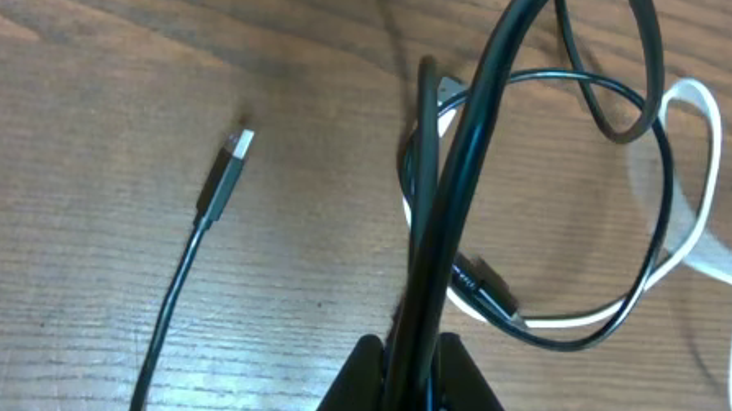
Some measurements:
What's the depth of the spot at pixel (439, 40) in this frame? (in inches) Roughly 9.7 inches from the viewpoint.
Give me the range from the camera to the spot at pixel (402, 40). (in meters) 0.243 meters, roughly.
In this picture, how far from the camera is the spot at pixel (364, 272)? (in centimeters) Estimated at 24.4 centimeters.
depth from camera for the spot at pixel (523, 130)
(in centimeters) About 25.4 centimeters from the camera.
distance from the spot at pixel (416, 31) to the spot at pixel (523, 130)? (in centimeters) Somewhere around 7.0 centimeters.
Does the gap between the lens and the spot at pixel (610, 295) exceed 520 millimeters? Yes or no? No.
